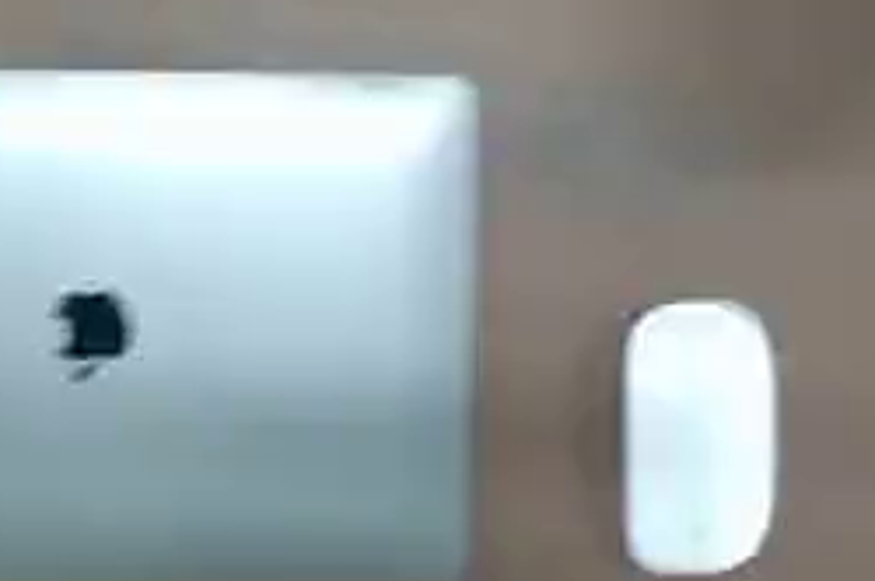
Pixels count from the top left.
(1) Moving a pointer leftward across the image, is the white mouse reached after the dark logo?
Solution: no
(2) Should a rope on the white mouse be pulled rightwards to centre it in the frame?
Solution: no
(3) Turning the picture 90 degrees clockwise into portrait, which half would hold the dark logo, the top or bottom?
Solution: top
